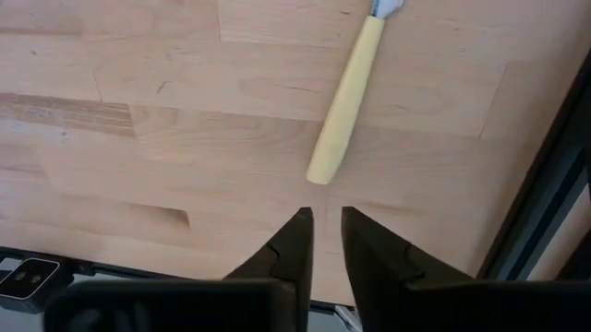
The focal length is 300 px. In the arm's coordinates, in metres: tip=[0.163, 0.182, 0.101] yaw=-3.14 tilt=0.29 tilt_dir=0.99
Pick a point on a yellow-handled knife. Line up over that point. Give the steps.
Yellow-handled knife: pixel (343, 101)
Spot straight below the gripper: (339, 108)
Gap right in the picture ≈ 0.003 m
Gap up in the picture ≈ 0.004 m
Picture right, in the arm's axes = (cos(yaw), sin(yaw)) = (cos(-3.14), sin(-3.14)) = (-1.000, -0.002)
Picture up, in the arm's axes = (-sin(yaw), cos(yaw)) = (0.002, -1.000)
Move = gap right * picture right + gap up * picture up = 0.003 * (-1.000, -0.002) + 0.004 * (0.002, -1.000) = (-0.003, -0.004) m
Target = tip + move = (0.163, 0.182) + (-0.003, -0.004) = (0.160, 0.178) m
Distance to move = sqrt((-0.003)^2 + (-0.004)^2) = 0.005 m
Already lined up (within 0.02 m)? 0.005 < 0.02, so yes
